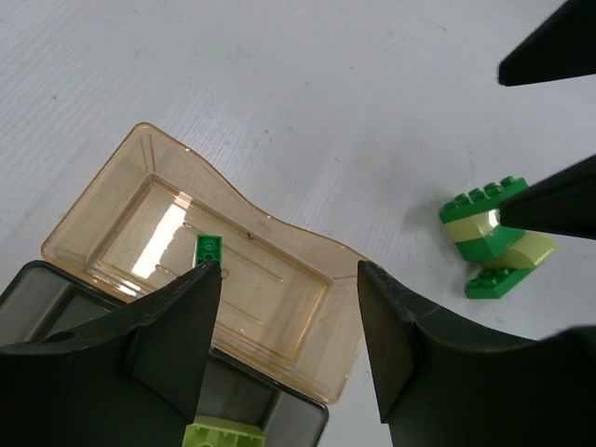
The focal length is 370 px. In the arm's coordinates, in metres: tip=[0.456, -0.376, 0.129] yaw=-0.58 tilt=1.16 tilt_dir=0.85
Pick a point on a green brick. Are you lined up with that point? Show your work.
Green brick: pixel (479, 200)
Spot straight below the gripper: (243, 289)
Gap right in the picture ≈ 0.171 m
Gap up in the picture ≈ 0.068 m
Picture right, in the arm's axes = (cos(yaw), sin(yaw)) = (cos(-0.58), sin(-0.58)) = (0.836, -0.548)
Picture up, in the arm's axes = (-sin(yaw), cos(yaw)) = (0.548, 0.836)
Move = gap right · picture right + gap up · picture up = 0.171 · (0.836, -0.548) + 0.068 · (0.548, 0.836) = (0.180, -0.037) m
New position = tip + move = (0.456, -0.376) + (0.180, -0.037) = (0.636, -0.413) m
Length of the move = √(0.180² + (-0.037)²) = 0.184 m
Lined up (within 0.02 m)? 0.184 ≥ 0.02, so no
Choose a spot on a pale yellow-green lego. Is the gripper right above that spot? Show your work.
Pale yellow-green lego: pixel (528, 251)
Spot straight below the gripper: (243, 289)
Gap right in the picture ≈ 0.214 m
Gap up in the picture ≈ 0.030 m
Picture right, in the arm's axes = (cos(yaw), sin(yaw)) = (cos(-0.58), sin(-0.58)) = (0.836, -0.548)
Picture up, in the arm's axes = (-sin(yaw), cos(yaw)) = (0.548, 0.836)
Move = gap right · picture right + gap up · picture up = 0.214 · (0.836, -0.548) + 0.030 · (0.548, 0.836) = (0.195, -0.092) m
New position = tip + move = (0.456, -0.376) + (0.195, -0.092) = (0.651, -0.468) m
Length of the move = √(0.195² + (-0.092)²) = 0.216 m
Lined up (within 0.02 m)? 0.216 ≥ 0.02, so no
